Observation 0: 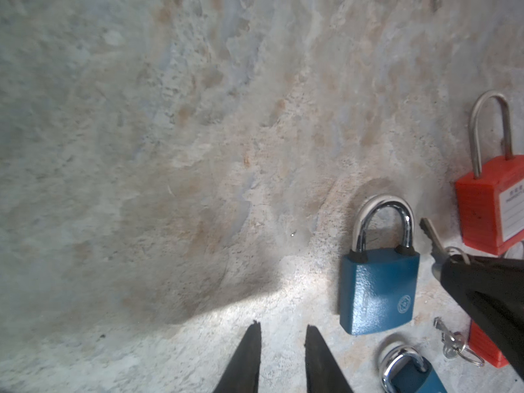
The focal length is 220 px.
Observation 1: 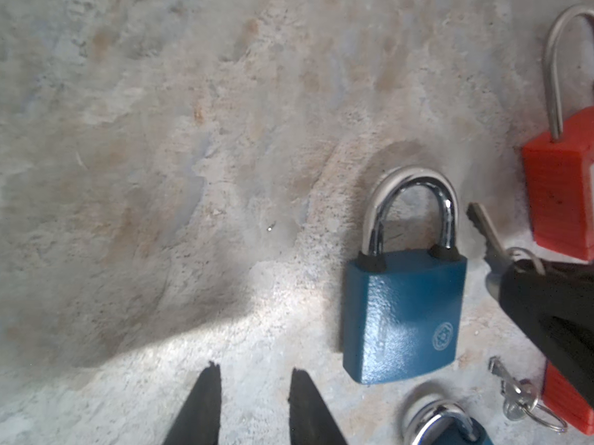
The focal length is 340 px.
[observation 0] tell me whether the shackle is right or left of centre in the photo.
right
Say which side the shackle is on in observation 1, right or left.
right
